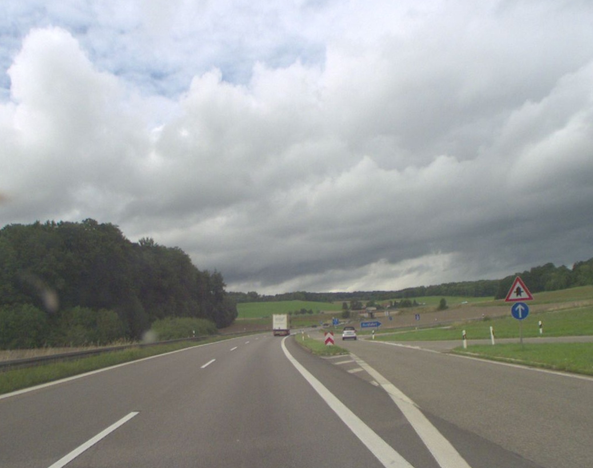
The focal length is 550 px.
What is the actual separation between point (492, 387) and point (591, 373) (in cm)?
417

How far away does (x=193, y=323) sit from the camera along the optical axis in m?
63.0

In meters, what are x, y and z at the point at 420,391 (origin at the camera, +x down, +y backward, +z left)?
(3.60, -12.76, -2.80)

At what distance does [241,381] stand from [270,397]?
4065mm

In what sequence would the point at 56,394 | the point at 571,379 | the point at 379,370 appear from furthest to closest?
the point at 379,370 > the point at 571,379 > the point at 56,394

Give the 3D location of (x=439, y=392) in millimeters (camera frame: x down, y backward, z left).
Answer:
(3504, -12278, -3109)

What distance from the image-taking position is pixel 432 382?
1452 centimetres

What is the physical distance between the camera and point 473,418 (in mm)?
8933

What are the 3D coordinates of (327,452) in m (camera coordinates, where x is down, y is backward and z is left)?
(2.63, -6.52, -0.36)

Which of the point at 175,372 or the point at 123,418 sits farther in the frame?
the point at 175,372

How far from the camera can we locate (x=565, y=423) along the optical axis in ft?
27.5

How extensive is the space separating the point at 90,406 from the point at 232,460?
5.74 m

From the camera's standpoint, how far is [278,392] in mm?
12744

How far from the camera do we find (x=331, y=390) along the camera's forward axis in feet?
42.6

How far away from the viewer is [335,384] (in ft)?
48.2

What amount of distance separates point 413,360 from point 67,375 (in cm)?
1362

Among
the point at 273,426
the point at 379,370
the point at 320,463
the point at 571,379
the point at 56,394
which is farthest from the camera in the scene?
the point at 379,370

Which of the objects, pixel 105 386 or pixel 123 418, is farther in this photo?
pixel 105 386

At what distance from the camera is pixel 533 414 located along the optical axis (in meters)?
9.22

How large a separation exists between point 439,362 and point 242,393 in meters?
11.1

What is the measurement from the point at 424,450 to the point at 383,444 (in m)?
0.54

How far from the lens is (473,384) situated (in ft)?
44.9

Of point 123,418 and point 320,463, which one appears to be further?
point 123,418
